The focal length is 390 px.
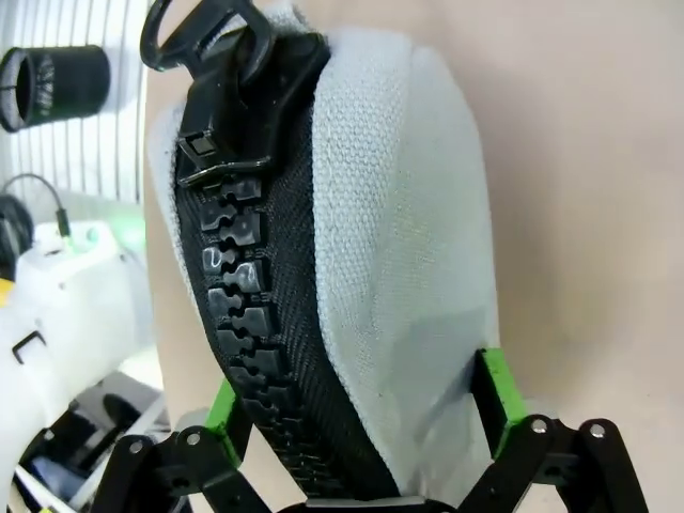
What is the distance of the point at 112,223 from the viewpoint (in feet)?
1.19

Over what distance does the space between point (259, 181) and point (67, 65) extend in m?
0.34

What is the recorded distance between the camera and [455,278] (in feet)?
0.32

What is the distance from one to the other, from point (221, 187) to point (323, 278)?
0.078ft

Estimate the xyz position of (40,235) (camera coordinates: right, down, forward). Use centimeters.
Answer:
(-35.3, -3.3, 36.1)

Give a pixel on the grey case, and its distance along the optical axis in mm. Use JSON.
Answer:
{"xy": [395, 214], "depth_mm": 73}

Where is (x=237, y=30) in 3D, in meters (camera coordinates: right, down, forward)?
(-0.021, -0.048, 0.069)

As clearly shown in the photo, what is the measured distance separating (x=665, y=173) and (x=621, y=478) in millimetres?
115

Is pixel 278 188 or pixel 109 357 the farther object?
pixel 109 357

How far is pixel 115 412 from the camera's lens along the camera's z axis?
72.64 inches

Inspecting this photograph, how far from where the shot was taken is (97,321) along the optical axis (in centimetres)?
32.2

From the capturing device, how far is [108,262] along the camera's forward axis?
0.34 metres

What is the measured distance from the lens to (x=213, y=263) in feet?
0.22

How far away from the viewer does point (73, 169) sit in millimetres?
356

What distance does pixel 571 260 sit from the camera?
0.14 meters

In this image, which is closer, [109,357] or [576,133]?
[576,133]

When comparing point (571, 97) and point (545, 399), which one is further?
point (545, 399)

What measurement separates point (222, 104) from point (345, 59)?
2.5cm
